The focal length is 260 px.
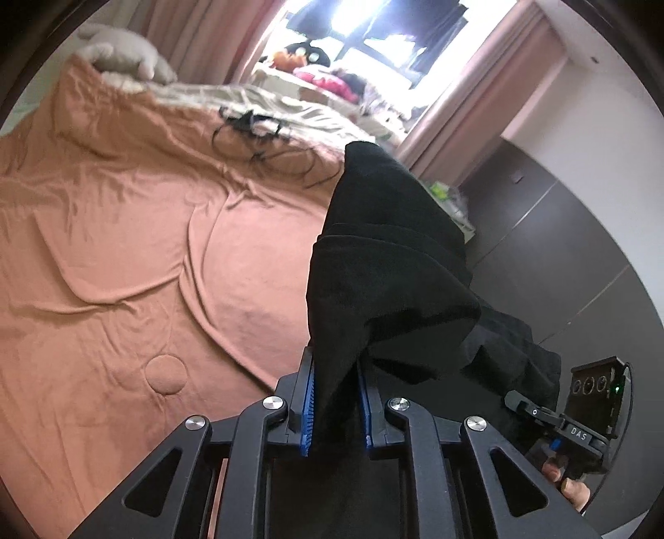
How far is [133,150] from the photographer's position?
408mm

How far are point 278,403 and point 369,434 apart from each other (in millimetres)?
30

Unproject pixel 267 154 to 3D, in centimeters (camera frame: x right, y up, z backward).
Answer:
(-17.8, 36.3, -61.7)

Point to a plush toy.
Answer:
[124,54]

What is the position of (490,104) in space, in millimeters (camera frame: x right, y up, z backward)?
(1049, 1224, -1137)

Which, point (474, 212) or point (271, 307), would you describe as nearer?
point (271, 307)

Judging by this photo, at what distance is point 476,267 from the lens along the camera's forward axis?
5.144ft

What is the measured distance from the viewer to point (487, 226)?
1.53 m

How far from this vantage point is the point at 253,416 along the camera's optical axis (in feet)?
0.22

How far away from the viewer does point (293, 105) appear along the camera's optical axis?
0.94m

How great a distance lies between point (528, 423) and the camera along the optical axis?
155mm

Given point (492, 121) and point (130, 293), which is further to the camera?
point (492, 121)

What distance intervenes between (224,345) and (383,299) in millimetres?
280

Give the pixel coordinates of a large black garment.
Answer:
(385, 270)

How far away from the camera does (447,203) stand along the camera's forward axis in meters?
1.51

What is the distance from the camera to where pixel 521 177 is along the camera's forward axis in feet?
4.22

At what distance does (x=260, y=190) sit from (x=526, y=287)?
1.50 meters

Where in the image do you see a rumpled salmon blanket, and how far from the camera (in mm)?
[137, 248], 322 mm

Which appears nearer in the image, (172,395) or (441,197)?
(172,395)

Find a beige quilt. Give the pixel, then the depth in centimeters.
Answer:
[257, 99], 84.1 centimeters

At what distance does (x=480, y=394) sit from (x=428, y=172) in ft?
5.69
